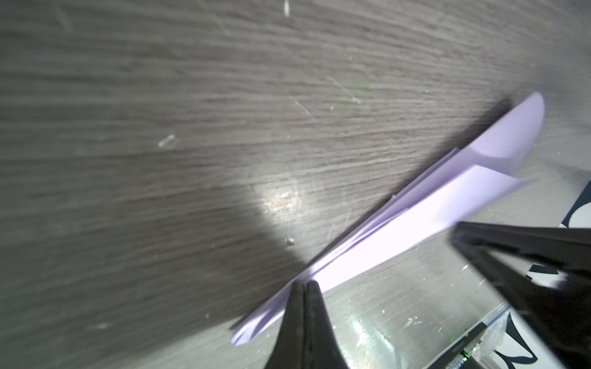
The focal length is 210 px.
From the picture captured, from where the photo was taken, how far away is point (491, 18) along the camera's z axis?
3.37 inches

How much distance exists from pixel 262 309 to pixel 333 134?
7.6 centimetres

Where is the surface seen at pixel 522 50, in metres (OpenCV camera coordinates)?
(0.113, -0.061, 0.106)

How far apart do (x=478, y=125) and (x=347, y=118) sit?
0.090m

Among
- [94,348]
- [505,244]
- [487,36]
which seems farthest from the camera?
[505,244]

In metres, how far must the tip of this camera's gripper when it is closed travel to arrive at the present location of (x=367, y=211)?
0.048

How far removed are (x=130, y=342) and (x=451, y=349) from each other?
475mm

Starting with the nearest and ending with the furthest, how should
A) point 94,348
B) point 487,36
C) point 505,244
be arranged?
point 94,348 → point 487,36 → point 505,244

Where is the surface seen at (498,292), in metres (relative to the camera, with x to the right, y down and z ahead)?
(0.115, 0.064, 0.121)

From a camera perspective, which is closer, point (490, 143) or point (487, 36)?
point (487, 36)

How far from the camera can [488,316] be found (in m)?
0.410

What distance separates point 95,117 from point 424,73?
0.102 meters

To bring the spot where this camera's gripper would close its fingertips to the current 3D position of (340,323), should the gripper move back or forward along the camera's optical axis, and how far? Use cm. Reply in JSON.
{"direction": "forward", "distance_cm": 3.8}

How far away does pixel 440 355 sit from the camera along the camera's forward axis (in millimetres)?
339

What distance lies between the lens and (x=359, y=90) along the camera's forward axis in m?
0.070

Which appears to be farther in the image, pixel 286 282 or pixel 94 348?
pixel 286 282

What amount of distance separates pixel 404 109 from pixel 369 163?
0.95 inches

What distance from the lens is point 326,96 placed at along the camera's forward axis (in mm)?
65

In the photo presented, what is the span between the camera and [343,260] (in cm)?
10.2

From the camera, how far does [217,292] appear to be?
7.6cm

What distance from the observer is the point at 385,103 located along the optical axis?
0.254 feet

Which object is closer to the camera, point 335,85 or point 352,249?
point 335,85

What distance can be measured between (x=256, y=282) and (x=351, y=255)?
0.158 feet

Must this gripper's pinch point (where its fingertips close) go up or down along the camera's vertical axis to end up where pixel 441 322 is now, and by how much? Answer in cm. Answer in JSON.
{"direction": "down", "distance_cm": 11.9}

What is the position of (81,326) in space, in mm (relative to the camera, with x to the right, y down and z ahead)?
(-62, 39, 58)

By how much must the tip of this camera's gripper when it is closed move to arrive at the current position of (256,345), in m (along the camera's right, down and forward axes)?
(-0.021, 0.025, 0.006)

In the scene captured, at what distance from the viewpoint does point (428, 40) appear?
7.5 centimetres
